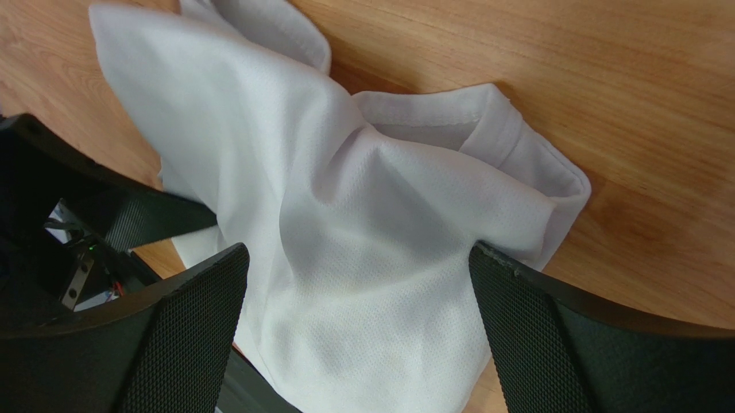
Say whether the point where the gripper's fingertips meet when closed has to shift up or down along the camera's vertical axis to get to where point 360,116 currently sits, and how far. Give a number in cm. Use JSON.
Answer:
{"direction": "up", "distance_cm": 5.2}

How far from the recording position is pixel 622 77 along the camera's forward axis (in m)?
0.11

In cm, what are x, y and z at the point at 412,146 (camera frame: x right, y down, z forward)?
(1.8, -2.1, 13.3)

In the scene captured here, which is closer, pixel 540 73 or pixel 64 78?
pixel 540 73

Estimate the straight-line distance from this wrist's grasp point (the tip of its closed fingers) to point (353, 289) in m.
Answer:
0.02

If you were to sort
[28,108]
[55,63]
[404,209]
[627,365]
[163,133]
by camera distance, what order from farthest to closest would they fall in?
[28,108], [55,63], [163,133], [404,209], [627,365]

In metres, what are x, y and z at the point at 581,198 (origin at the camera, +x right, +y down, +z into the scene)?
(0.073, -0.002, 0.122)

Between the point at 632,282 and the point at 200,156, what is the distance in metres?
0.21

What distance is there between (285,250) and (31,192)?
161mm

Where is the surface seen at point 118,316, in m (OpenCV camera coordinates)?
(-0.051, 0.023, 0.077)

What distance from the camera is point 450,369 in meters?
0.16

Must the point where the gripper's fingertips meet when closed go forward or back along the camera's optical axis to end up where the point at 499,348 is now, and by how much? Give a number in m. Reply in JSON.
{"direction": "back", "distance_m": 0.028}

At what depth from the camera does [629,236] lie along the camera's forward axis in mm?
122

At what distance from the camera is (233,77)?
0.523 ft

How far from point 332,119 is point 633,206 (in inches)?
4.17

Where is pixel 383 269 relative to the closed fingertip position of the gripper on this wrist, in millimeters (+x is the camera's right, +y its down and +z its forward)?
(9, 10, 5)

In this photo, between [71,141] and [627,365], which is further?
[71,141]

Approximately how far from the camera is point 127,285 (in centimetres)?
41.1

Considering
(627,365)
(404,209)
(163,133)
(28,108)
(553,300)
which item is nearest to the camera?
(627,365)

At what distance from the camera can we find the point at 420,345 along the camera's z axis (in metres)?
0.16

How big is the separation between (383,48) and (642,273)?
124 mm

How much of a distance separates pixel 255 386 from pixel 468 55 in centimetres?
32.2

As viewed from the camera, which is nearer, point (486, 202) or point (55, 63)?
point (486, 202)

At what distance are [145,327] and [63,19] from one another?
0.34m

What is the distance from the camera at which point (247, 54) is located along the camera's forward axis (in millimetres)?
153

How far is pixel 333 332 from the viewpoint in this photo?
0.17 m

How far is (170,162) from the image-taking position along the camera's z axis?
232mm
